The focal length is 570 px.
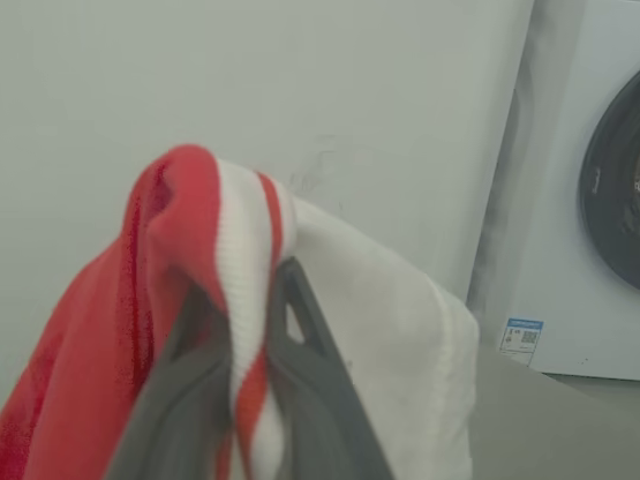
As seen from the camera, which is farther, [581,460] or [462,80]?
[462,80]

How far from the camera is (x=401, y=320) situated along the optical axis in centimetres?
13.1

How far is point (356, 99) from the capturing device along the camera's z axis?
2.509ft

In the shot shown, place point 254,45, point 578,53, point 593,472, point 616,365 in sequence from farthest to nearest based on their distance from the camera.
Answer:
1. point 616,365
2. point 578,53
3. point 254,45
4. point 593,472

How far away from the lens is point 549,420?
496 millimetres

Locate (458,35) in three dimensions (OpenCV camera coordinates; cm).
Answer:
(21.1, -31.5, 87.4)

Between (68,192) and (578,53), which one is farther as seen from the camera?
(578,53)

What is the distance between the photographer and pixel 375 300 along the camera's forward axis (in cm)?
12.8

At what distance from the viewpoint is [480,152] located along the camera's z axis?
100.7cm

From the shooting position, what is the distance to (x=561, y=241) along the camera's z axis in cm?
104.1

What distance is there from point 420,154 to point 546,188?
0.822ft

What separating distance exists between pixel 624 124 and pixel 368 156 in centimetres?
47.9

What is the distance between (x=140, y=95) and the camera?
546 millimetres

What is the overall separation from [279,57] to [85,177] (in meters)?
0.264

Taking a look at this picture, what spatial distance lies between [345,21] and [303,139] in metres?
0.155

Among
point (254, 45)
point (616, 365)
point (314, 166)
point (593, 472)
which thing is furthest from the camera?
point (616, 365)

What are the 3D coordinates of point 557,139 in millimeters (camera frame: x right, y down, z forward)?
(391, -168, 957)

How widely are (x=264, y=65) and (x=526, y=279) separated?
67.9 centimetres

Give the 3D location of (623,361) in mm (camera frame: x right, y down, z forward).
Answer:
(597, 240, 1155)

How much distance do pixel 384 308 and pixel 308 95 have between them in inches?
23.87

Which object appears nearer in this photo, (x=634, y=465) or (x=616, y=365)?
(x=634, y=465)

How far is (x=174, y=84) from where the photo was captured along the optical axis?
1.866ft

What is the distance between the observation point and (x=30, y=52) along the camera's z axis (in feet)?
1.518
